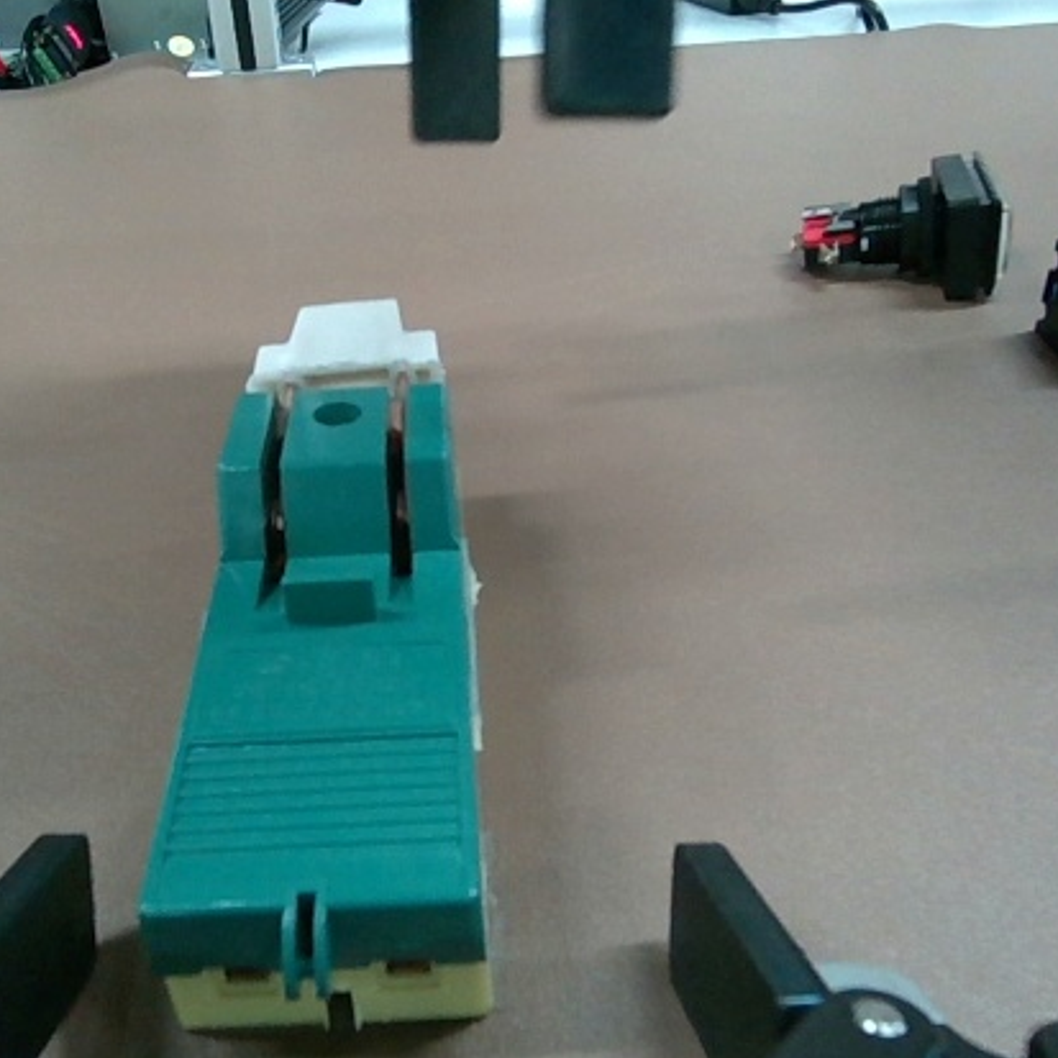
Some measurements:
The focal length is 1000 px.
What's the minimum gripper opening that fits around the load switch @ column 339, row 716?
I'd put it at 43 millimetres.
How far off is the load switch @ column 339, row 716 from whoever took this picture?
Roughly 143 millimetres.
